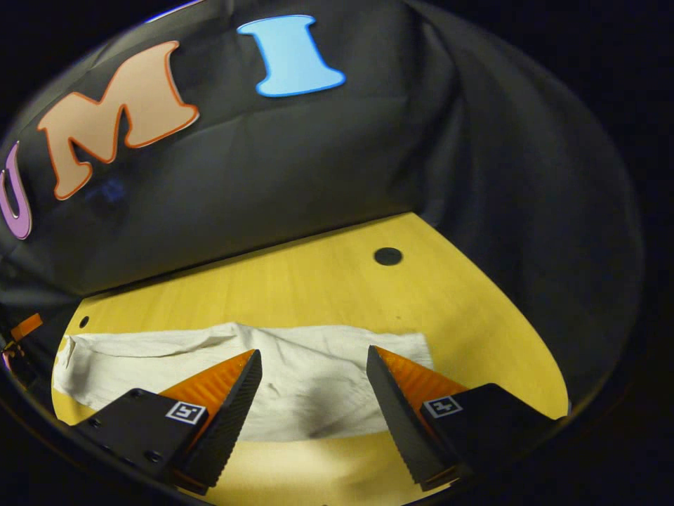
**Let me know the depth of the wooden worktop located at (309,281).
a) 15 inches
b) 4 inches
c) 2 inches
d) 8 inches**
a

**How far into the scene is the spot at (269,352), counting from the camera?
a) 9 inches
b) 6 inches
c) 4 inches
d) 14 inches**
a

**Looking at this photo, what's the depth of the spot at (161,244)?
a) 14 inches
b) 30 inches**
a

**Find the distance between the spot at (247,308) and the camera.
a) 13 inches
b) 25 inches**
a

**What is the depth value of the spot at (480,303)?
a) 5 inches
b) 3 inches
c) 11 inches**
c

**Compare the depth of the spot at (359,137) and the spot at (328,333). Which is farther?
a) the spot at (359,137)
b) the spot at (328,333)**
a

**I'm checking: the spot at (266,322) further than 8 inches from the camera?
a) Yes
b) No**
a

**Please estimate how far the spot at (480,303) lies from the wooden worktop located at (309,281).
a) 11 inches
b) 49 inches
c) 24 inches**
a

